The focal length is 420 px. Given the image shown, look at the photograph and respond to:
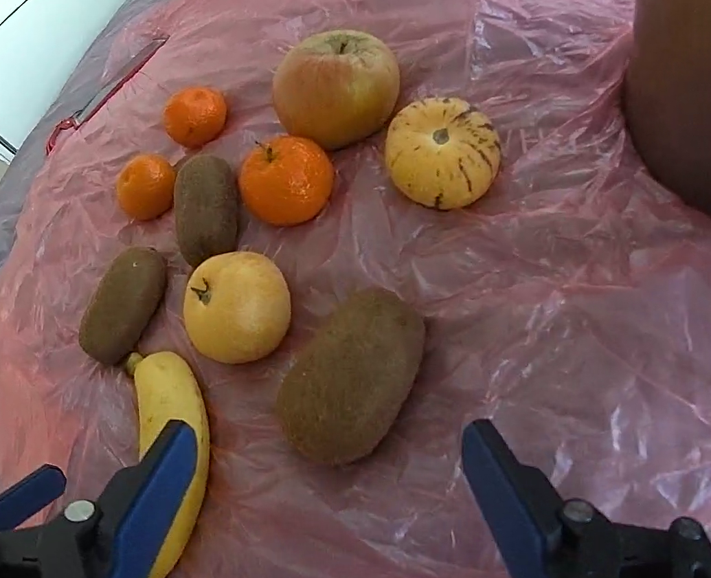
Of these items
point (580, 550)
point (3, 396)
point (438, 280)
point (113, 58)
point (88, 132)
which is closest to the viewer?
point (580, 550)

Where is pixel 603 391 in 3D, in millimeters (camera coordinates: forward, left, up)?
(119, -82, -32)

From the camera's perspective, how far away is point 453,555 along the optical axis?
114 millimetres

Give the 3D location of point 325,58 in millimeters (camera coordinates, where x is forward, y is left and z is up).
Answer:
(196, 14, 120)

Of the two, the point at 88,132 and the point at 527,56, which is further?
the point at 88,132

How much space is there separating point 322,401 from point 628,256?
0.13 metres

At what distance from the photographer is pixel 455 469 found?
0.13 m

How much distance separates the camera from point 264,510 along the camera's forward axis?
14.4 cm

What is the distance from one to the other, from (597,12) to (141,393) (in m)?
0.34

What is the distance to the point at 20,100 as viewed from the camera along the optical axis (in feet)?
2.31

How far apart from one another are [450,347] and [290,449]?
0.244 feet

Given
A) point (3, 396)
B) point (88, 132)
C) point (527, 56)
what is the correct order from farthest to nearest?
point (88, 132)
point (3, 396)
point (527, 56)

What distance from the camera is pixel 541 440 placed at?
0.398 ft

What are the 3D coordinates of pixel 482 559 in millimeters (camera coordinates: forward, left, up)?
(111, -42, -85)

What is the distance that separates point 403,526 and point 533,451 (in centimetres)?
4.9

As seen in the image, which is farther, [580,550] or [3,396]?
[3,396]

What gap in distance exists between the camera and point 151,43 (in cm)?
45.6

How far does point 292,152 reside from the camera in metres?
0.20

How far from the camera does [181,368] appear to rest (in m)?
0.19

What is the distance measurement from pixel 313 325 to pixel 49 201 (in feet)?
1.05

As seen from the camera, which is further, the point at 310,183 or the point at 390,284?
the point at 310,183

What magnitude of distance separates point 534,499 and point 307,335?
0.13 metres

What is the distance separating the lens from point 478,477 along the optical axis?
3.80 inches
